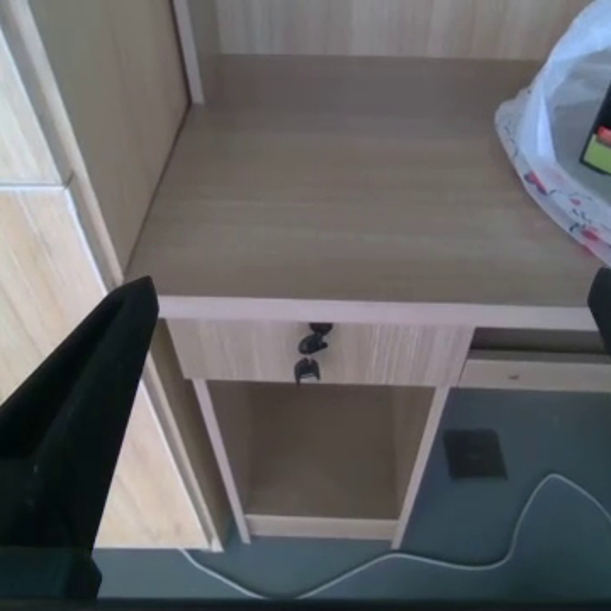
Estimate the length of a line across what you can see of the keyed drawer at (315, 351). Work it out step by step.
Real size ≈ 28.6 cm
Endpoints: (176, 348), (466, 356)
Size in pixels = √((466 - 176)² + (356 - 348)²) = 290 px
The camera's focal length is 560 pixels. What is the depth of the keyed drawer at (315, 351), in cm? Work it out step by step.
Distance from the camera = focal length × real size / size in pixels = 560 × 28.6 / 290 = 55.2 cm
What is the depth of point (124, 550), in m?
1.006
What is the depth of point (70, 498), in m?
0.088
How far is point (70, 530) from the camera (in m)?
0.089
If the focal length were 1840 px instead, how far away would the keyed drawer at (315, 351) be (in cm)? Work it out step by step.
Distance from the camera = focal length × real size / size in pixels = 1840 × 28.6 / 290 = 181.5 cm
